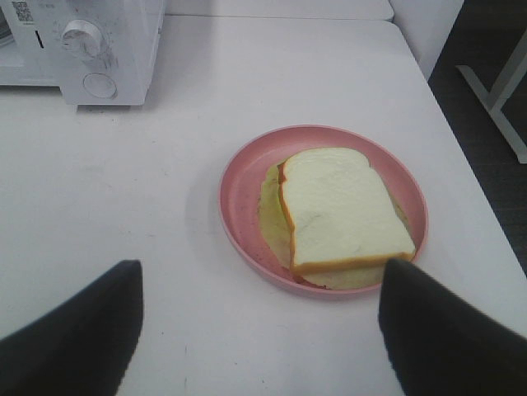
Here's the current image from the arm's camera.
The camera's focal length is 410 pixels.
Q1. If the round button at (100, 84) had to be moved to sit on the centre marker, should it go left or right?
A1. right

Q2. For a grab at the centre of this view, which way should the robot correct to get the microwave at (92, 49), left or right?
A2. left

